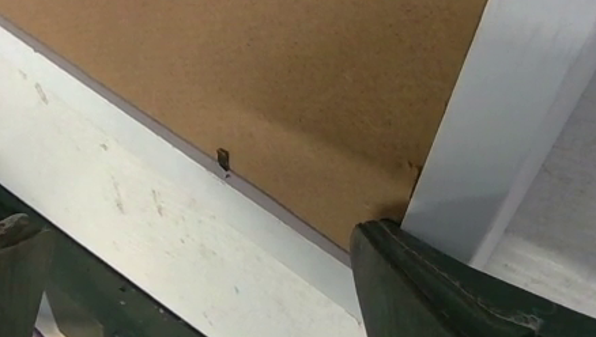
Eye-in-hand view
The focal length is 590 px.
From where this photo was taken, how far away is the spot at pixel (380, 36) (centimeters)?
Maybe 12.8 cm.
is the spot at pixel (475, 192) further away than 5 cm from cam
Yes
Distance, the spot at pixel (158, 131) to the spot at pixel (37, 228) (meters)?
My estimate is 0.067 m.
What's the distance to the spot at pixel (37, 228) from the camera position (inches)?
Roughly 5.3 in from the viewpoint.
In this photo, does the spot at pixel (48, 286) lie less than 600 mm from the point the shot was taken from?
Yes
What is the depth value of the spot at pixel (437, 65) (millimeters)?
Looks like 123 mm.
